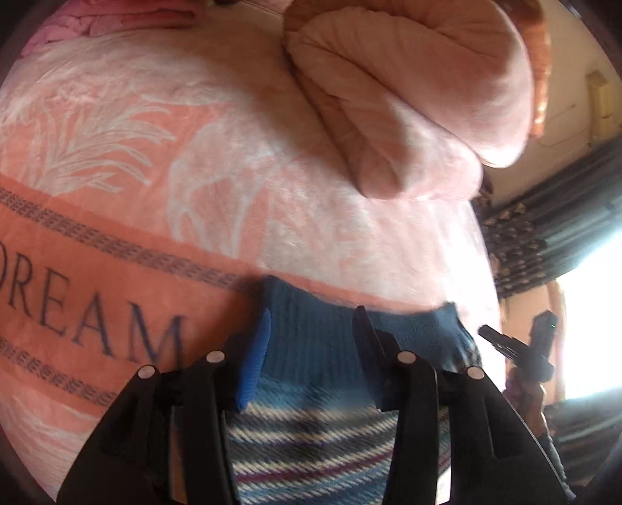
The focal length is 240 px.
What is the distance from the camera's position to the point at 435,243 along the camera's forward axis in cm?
45.2

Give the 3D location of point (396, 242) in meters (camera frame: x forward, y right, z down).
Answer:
(0.348, 0.128, -0.020)

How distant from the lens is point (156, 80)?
181 millimetres

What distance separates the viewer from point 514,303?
1.72 meters

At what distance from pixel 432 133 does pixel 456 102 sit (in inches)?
2.89

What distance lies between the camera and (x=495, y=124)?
19.8 centimetres

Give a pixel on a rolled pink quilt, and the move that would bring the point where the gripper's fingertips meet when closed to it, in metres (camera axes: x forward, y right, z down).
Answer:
[408,101], offset (0.134, 0.136, -0.251)

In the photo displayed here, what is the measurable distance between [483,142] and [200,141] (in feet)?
1.23

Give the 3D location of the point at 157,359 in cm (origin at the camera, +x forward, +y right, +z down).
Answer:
(12.3, -10.1, 6.8)

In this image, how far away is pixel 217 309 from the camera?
161mm

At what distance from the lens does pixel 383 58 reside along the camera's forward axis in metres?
0.24

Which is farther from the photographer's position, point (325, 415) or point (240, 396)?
point (325, 415)

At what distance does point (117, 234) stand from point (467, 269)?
2.313 ft

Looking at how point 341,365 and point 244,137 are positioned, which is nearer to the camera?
point 341,365

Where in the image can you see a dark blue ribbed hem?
[311,342]

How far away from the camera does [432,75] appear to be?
20.6 centimetres

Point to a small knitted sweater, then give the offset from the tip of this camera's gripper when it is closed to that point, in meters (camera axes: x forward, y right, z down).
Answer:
(311, 431), offset (0.019, 0.000, 0.102)

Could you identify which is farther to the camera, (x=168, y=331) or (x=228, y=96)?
(x=228, y=96)

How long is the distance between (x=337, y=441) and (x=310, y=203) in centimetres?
23.9

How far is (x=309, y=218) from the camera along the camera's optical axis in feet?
0.82
